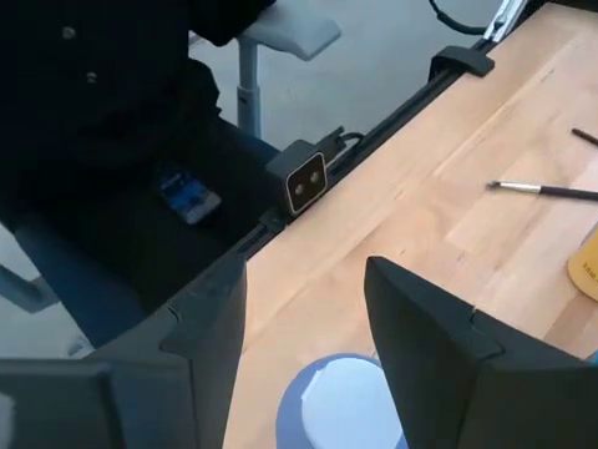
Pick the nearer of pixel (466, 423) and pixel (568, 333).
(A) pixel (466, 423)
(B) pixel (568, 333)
(A)
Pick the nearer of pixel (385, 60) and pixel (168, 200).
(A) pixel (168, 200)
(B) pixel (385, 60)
(A)
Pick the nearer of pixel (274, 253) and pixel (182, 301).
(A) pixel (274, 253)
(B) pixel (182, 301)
(B)
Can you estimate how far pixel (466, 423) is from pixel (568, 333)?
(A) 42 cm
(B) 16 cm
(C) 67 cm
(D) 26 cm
(D)
